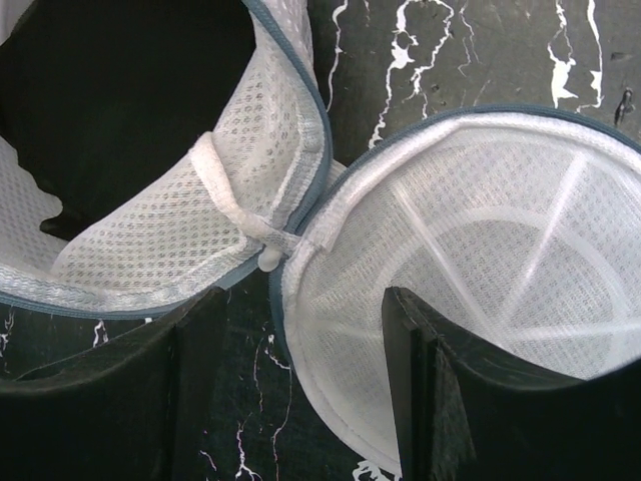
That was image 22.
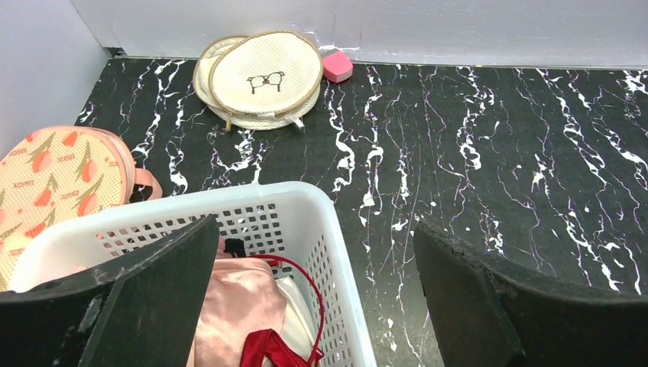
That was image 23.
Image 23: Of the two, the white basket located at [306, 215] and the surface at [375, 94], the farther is the surface at [375, 94].
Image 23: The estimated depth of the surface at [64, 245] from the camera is 28 cm.
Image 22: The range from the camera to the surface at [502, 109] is 15 cm.
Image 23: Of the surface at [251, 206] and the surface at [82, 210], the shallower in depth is the surface at [251, 206].
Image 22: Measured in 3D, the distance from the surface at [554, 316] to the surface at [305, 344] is 9 cm.
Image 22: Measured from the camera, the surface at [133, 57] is 19 cm away.
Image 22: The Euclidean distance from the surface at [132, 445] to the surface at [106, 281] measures 11 cm.
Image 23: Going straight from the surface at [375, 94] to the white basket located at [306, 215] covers 28 cm.
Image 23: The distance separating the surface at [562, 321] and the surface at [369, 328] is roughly 30 cm.
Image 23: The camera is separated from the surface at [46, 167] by 40 cm.
